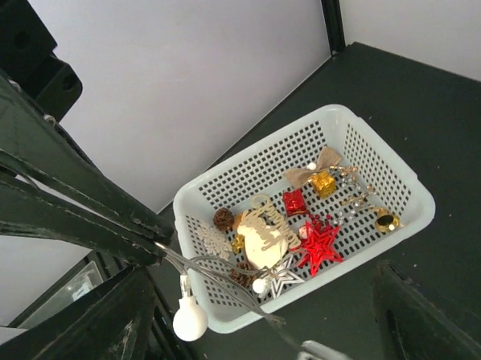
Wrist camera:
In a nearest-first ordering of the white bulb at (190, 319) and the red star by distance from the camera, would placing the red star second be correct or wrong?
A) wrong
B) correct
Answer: B
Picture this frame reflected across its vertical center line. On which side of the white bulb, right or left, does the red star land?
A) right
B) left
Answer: B
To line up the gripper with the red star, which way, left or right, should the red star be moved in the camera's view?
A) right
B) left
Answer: B
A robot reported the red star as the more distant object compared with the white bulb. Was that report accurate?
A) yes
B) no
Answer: A
